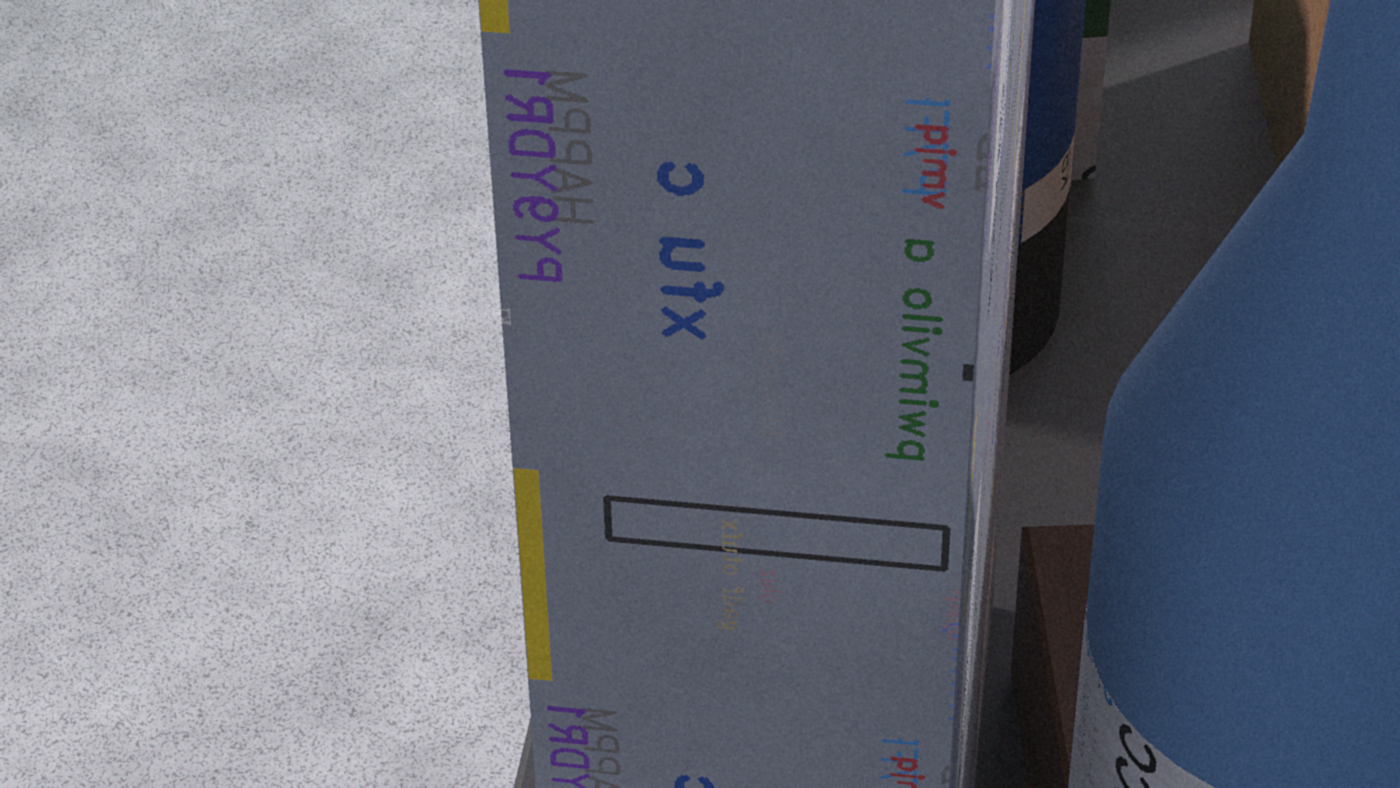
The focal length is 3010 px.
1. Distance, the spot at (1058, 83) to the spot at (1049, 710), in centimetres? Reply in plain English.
16.2cm or so.
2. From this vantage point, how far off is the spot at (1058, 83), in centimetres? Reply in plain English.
That's 67.9cm.
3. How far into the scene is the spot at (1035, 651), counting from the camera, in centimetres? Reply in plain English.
Close to 60.5cm.
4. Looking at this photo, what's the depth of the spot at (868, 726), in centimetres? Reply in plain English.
Roughly 41.2cm.
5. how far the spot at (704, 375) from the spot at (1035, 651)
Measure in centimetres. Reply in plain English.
Around 24.5cm.
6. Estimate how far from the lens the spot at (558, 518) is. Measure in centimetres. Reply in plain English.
Roughly 39.5cm from the viewpoint.
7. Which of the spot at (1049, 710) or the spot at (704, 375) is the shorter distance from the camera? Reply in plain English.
That's the spot at (704, 375).
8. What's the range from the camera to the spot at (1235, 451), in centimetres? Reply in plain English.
Maybe 39.9cm.
